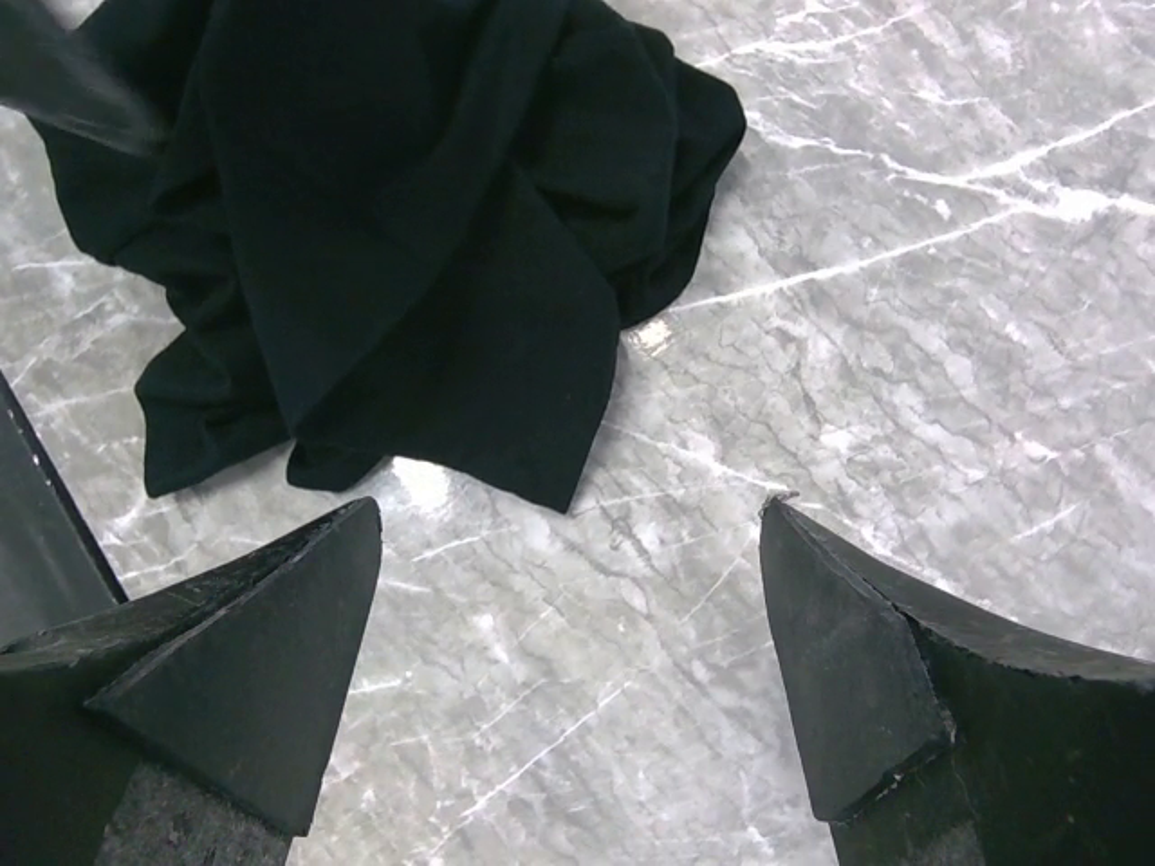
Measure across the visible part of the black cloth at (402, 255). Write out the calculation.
Real size ≈ 24.1 cm
Edge pixels: (92, 255), (697, 255)
Apparent size = 697 − 92 = 605 px
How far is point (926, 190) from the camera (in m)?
0.295
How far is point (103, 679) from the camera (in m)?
0.067
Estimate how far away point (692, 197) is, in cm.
28.1
